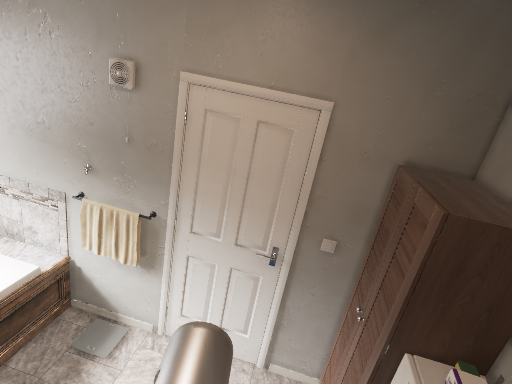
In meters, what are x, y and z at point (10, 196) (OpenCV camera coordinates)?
(-1.906, 0.035, 2.373)

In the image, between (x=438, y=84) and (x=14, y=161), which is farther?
(x=14, y=161)

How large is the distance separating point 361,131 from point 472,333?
1050 millimetres

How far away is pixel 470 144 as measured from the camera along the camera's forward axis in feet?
5.255

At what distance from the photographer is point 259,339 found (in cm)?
232.7

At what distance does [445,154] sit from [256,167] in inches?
41.23

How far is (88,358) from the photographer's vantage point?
7.279ft

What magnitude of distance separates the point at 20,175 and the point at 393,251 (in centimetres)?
259.7

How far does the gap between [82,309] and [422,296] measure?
2.632 metres

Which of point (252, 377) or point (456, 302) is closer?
point (456, 302)

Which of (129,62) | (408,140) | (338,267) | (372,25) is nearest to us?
(372,25)

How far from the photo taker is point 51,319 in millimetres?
2425

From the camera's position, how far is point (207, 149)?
1925mm

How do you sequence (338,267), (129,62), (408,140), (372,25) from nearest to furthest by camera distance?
(372,25) < (408,140) < (129,62) < (338,267)

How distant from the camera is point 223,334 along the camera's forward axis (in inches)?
20.72

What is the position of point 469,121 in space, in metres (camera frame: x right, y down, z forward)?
(1.096, -0.362, 1.569)

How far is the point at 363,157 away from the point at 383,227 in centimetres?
40.7

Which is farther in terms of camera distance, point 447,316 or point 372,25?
point 372,25

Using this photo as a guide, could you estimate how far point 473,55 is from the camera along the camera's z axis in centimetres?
147.6

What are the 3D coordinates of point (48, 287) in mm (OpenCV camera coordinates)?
(-1590, 732, 2342)

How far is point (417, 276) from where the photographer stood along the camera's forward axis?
1.148 metres

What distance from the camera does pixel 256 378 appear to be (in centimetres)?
231.4

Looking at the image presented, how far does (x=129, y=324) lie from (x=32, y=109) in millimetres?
1793
